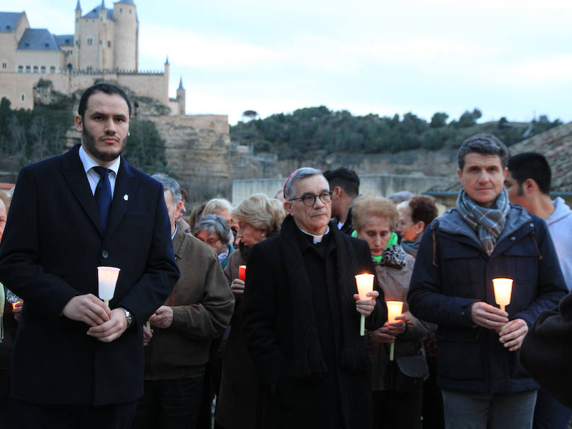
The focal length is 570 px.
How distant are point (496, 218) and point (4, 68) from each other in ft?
271

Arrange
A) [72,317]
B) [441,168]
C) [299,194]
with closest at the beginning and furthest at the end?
[72,317] → [299,194] → [441,168]

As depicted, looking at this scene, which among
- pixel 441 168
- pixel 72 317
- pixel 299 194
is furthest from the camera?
pixel 441 168

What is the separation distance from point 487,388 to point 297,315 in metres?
1.08

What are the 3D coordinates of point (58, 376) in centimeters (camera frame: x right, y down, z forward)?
(-93, 66, 235)

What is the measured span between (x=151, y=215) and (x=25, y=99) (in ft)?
264

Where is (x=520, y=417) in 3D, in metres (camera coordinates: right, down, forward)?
(1.28, 1.11, 3.12)

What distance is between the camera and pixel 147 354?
140 inches

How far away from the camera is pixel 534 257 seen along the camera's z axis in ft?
10.6

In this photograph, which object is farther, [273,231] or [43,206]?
[273,231]

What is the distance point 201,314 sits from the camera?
362 centimetres

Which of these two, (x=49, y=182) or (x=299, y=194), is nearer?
(x=49, y=182)

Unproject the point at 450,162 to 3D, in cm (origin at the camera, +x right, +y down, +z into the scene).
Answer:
(1776, -558, 6149)

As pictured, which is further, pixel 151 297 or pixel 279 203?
pixel 279 203

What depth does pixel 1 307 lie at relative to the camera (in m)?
3.48

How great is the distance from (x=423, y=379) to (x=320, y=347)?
3.58ft

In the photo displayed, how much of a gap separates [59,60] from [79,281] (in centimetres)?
8605

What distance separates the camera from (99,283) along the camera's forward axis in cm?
236

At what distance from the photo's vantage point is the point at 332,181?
5622 mm

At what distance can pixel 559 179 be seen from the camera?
15.1 metres

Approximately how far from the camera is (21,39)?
78338 millimetres

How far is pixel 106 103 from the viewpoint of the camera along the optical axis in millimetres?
2627

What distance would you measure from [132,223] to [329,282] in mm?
1165
